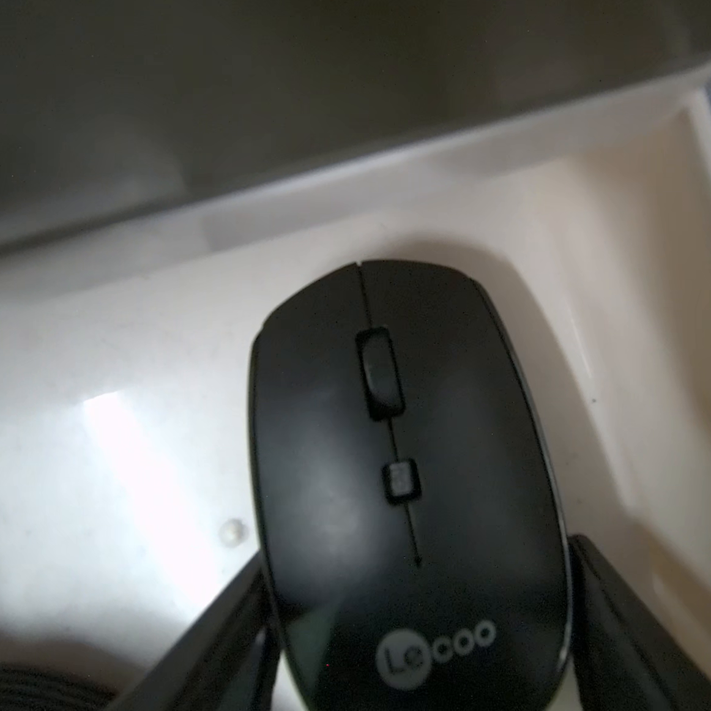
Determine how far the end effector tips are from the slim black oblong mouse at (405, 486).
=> About 1.2 in from the slim black oblong mouse at (405, 486).
